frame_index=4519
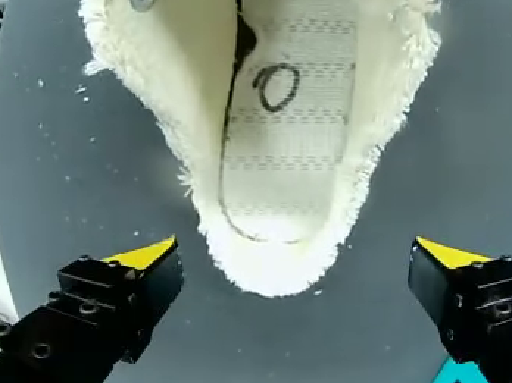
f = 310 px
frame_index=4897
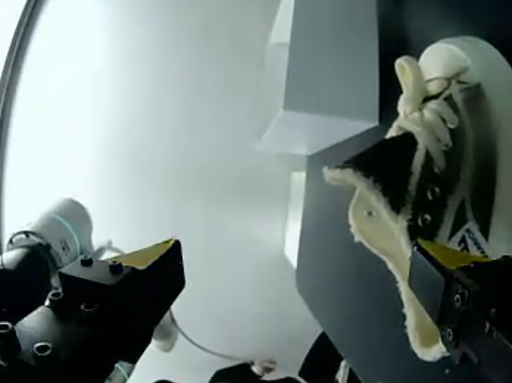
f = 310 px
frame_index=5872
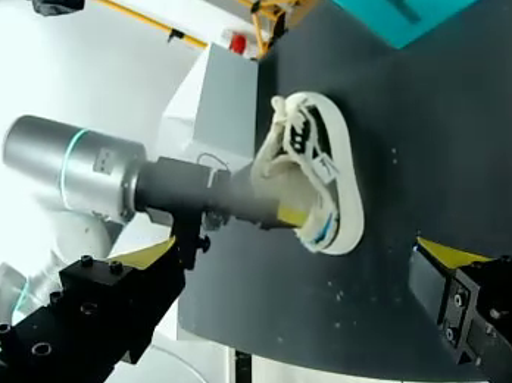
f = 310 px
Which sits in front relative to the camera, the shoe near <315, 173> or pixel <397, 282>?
pixel <397, 282>

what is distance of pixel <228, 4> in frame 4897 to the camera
1.551m

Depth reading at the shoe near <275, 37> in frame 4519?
0.144m

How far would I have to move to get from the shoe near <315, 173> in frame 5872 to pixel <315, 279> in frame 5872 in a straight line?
0.152m

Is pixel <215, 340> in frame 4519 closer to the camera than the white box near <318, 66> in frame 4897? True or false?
true

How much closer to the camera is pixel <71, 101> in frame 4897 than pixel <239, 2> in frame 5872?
0.544m

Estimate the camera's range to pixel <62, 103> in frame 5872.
1.599m

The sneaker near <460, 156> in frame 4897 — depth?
0.167m

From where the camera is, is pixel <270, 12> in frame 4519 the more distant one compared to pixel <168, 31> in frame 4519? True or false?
true

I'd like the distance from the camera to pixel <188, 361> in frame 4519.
0.219m

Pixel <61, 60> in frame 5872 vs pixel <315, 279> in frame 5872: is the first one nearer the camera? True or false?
false

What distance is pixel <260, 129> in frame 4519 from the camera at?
0.155m

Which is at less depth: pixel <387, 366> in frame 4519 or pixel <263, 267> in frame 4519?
pixel <263, 267> in frame 4519

